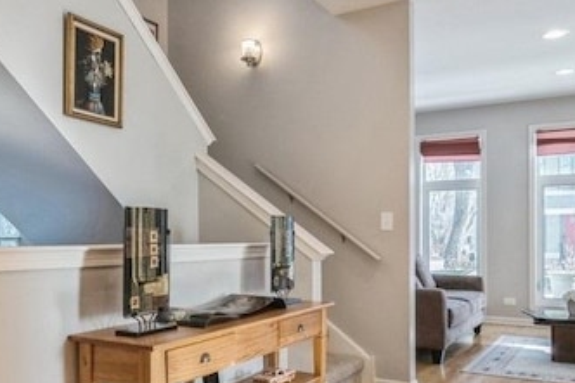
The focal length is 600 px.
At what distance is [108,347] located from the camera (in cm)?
188

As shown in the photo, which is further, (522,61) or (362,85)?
(522,61)

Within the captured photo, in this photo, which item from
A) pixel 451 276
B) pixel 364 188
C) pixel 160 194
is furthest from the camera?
pixel 451 276

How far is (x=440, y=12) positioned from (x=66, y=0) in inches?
106

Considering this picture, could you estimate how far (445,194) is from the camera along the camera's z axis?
25.6 feet

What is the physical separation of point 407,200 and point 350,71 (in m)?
0.96

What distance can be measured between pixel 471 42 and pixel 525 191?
2.66m

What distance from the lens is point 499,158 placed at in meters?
7.49

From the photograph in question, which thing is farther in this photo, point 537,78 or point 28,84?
point 537,78

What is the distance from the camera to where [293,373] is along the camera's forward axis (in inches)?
119

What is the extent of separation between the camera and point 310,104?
4439mm

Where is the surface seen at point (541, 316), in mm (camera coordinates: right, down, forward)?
(2013, 1030, 5251)

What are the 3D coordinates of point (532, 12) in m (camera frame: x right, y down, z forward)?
(1.65, -1.22, 4.68)

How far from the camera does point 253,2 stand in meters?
4.67

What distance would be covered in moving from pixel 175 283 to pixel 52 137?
3.26 feet

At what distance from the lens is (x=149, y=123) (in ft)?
11.5

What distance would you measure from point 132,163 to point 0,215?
4.30 ft

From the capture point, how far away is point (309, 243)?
3.53 m

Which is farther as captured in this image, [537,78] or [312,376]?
[537,78]

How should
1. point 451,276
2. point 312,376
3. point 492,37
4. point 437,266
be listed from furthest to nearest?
point 437,266
point 451,276
point 492,37
point 312,376

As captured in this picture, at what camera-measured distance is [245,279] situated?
3.19 m

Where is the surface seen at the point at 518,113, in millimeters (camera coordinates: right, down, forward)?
(2540, -845, 7483)

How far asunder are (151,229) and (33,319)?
50 cm
